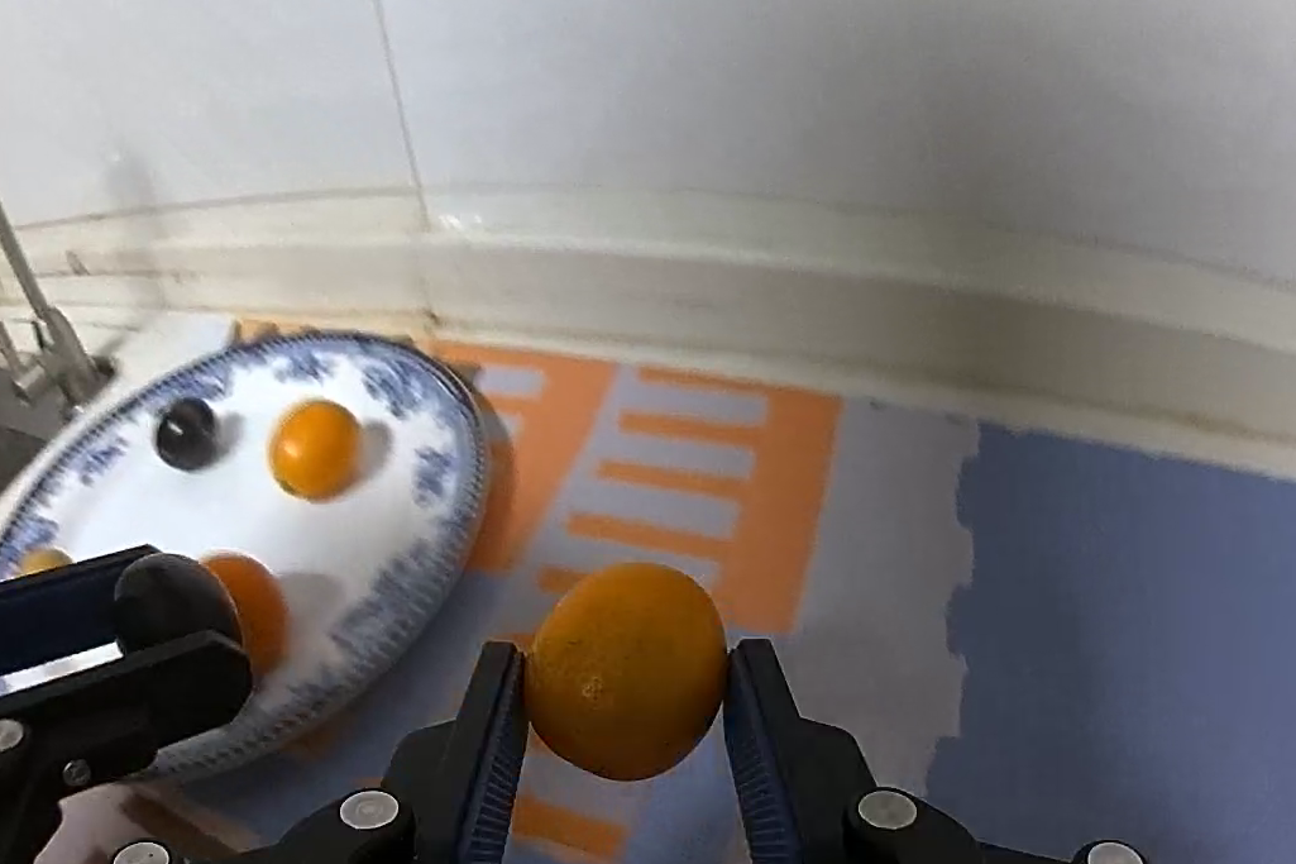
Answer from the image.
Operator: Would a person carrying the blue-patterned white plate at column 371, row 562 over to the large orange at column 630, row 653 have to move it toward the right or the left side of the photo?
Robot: Right
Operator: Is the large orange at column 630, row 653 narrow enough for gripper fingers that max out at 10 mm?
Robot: No
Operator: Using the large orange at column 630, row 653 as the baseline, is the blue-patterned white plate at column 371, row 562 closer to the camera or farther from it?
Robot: Farther
